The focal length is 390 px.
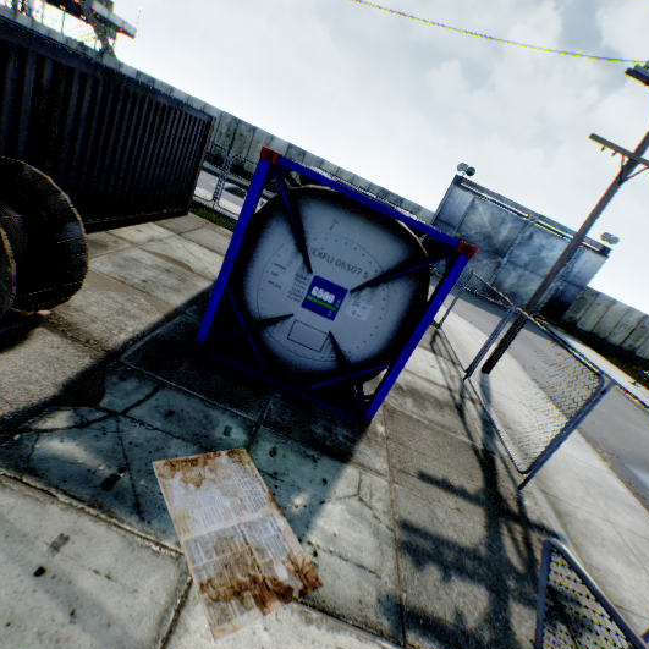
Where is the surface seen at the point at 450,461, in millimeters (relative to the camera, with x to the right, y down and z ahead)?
(1984, 2167, 6231)

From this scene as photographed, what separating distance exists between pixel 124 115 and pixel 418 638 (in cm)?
918

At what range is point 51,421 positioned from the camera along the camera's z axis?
12.1 ft

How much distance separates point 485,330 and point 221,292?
15.1 m

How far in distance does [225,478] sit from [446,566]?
2.59 m

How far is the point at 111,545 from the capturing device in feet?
9.67

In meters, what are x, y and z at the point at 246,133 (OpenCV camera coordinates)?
(-5.32, -12.88, 26.46)

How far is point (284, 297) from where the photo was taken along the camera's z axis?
5.47 meters

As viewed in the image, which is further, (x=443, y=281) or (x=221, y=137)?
(x=221, y=137)

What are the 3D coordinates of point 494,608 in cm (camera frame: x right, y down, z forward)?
(175, 293, 406)

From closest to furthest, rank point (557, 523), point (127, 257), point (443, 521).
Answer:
1. point (443, 521)
2. point (557, 523)
3. point (127, 257)

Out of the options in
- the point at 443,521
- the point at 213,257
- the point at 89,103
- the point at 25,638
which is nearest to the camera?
the point at 25,638

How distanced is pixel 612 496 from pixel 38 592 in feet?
30.3

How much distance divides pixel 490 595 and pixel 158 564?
3.44 metres

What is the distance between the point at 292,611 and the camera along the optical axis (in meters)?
3.12

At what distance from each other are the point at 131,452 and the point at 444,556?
11.7ft

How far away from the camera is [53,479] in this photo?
10.5 feet

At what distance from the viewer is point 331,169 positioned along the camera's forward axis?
2676 centimetres

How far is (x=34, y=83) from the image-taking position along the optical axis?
5379 mm

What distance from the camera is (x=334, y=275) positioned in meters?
5.29

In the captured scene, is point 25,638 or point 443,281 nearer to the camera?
point 25,638

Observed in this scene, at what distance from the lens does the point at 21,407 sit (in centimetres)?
366

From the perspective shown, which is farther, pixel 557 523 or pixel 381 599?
pixel 557 523
